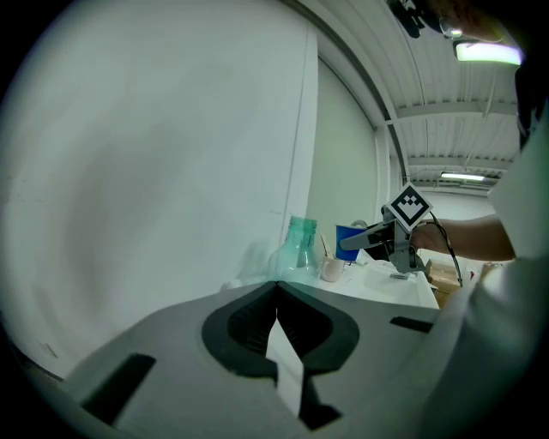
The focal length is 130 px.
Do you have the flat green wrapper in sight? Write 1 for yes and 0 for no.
0
